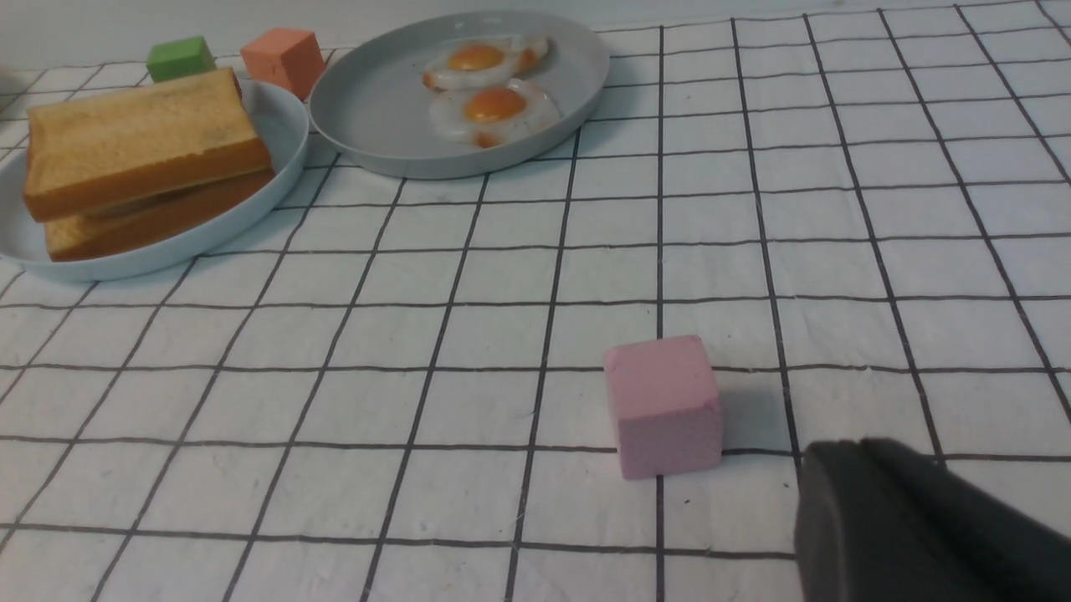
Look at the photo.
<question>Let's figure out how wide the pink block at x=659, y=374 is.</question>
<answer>3.4 cm</answer>
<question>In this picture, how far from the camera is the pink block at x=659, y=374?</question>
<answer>25.6 cm</answer>
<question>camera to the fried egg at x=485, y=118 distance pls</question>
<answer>45.4 cm</answer>
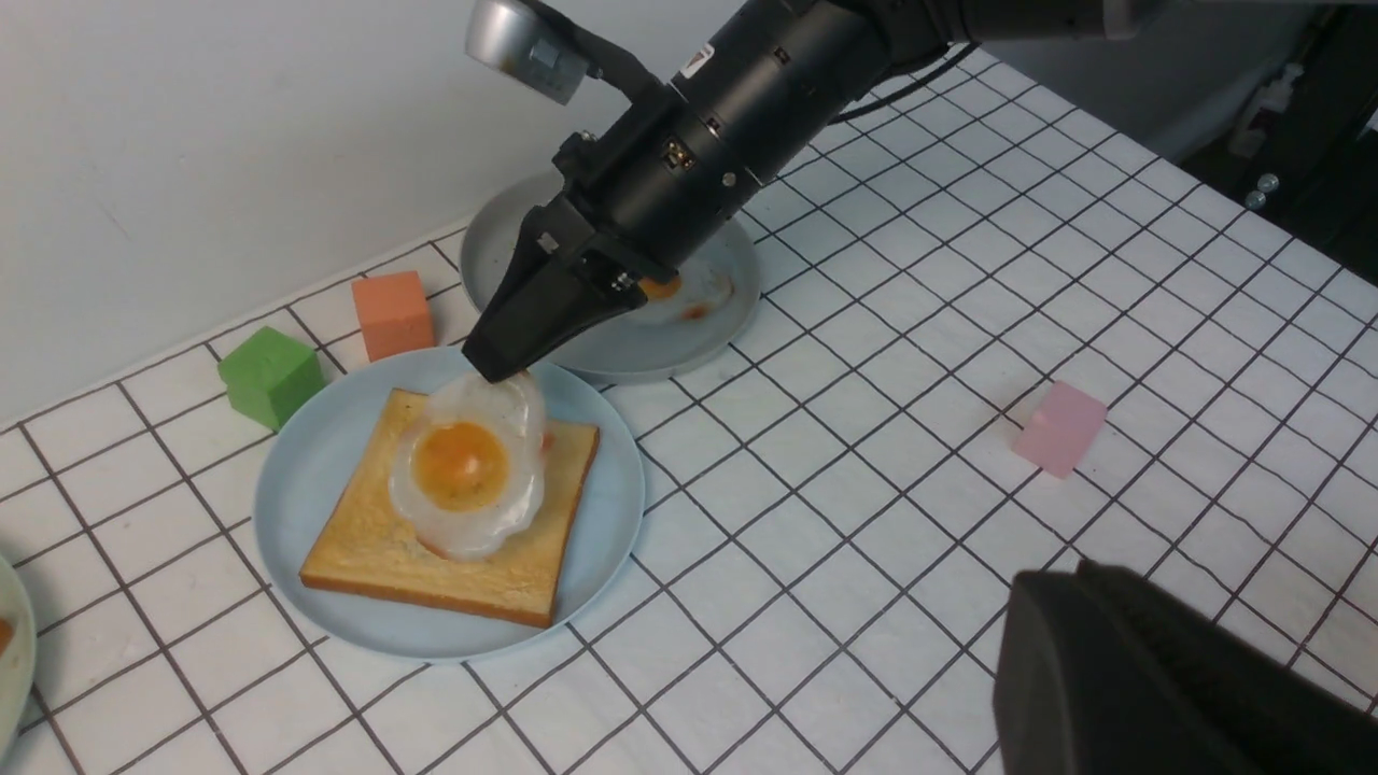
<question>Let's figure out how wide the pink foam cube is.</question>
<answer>3.5 cm</answer>
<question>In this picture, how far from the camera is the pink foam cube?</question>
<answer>54.9 cm</answer>
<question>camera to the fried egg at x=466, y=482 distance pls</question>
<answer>44.9 cm</answer>
